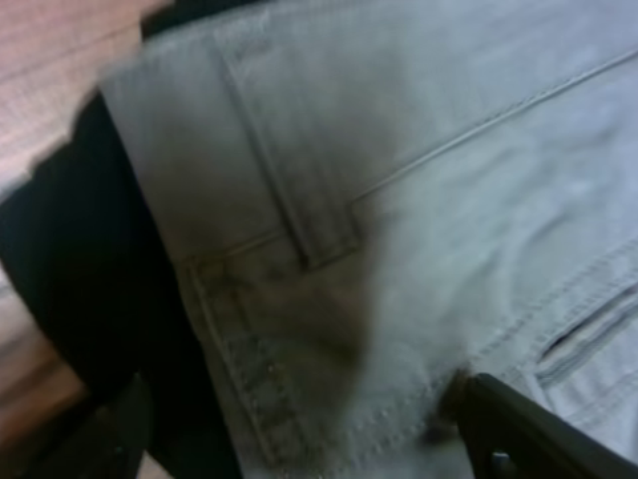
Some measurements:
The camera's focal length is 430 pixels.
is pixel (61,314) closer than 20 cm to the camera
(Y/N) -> Y
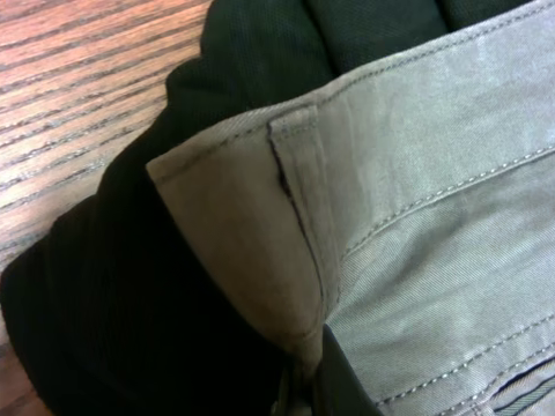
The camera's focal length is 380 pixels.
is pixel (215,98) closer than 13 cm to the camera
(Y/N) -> Y
